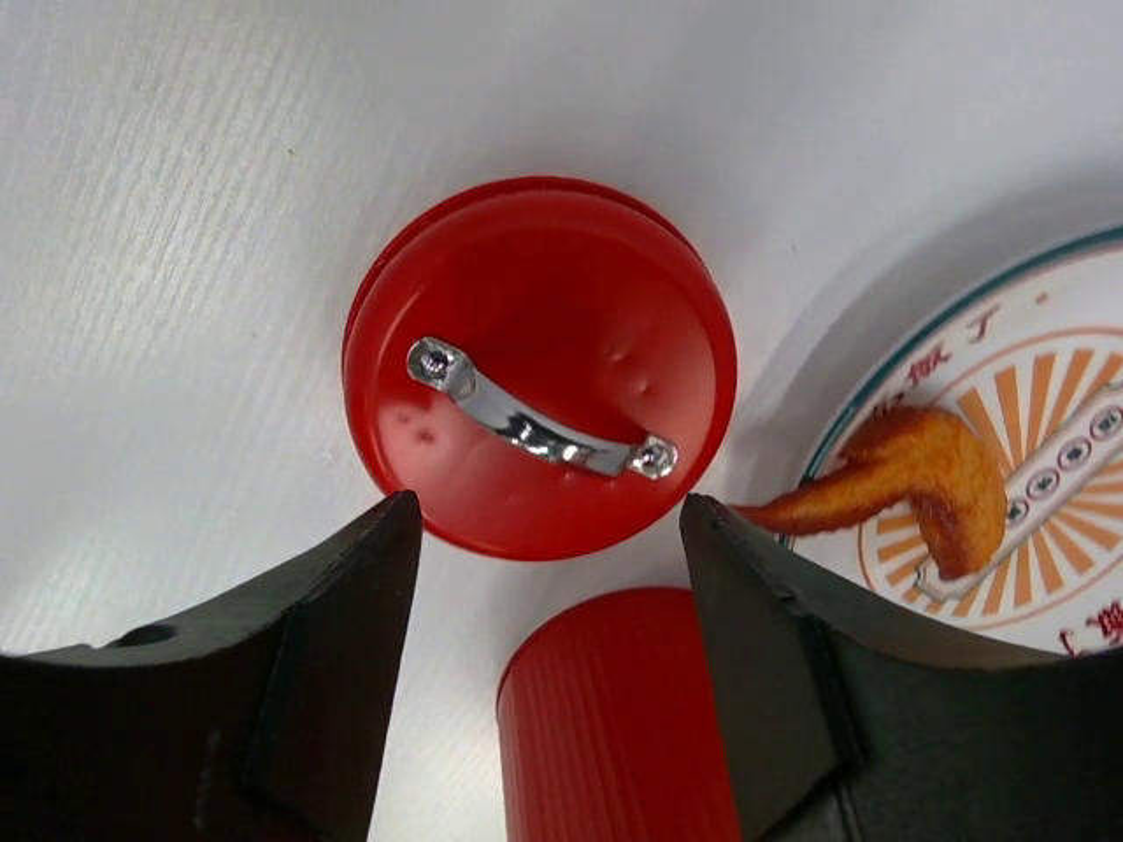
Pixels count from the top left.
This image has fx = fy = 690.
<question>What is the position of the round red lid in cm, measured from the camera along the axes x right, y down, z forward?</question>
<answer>-0.6, -1.9, 17.0</answer>
